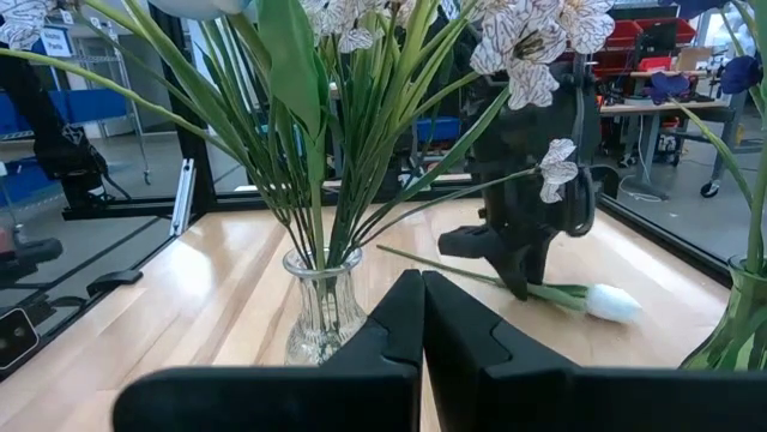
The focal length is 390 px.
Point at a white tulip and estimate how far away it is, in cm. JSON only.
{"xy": [611, 305], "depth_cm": 36.6}
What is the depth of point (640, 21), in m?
3.461
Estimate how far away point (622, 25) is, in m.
3.477
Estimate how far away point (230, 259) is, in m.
0.552
